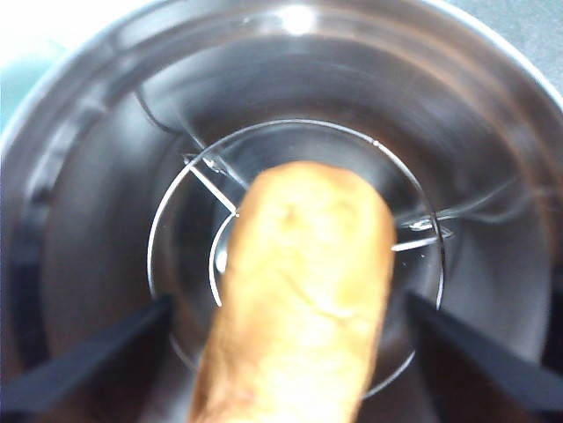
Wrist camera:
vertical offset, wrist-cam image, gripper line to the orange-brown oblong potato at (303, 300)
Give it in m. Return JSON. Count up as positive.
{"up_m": 0.014}
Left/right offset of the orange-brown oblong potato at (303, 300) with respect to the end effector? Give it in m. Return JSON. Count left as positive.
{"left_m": -0.003}
